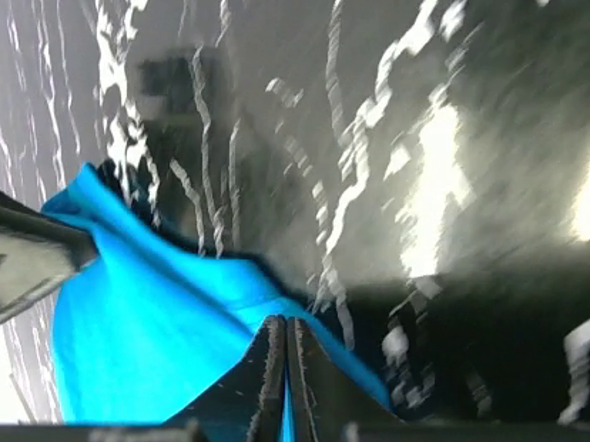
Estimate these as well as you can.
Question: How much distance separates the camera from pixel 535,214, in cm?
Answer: 9.3 centimetres

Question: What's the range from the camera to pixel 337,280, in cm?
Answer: 13.9 centimetres

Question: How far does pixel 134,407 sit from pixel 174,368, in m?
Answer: 0.048 metres

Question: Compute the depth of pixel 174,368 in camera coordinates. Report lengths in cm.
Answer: 20.7 centimetres

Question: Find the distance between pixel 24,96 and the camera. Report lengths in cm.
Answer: 36.0 centimetres

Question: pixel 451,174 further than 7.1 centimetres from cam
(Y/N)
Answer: Y

